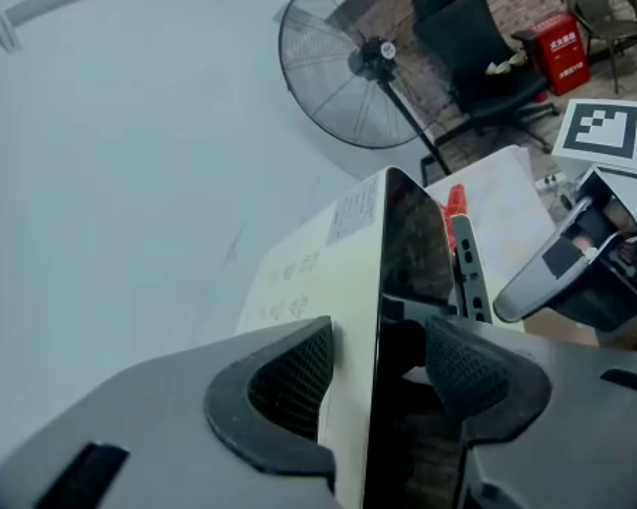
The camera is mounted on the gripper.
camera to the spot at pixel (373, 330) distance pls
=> 9.7 cm
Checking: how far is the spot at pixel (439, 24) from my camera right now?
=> 74.9 cm
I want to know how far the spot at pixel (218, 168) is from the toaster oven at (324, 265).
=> 58.4 cm
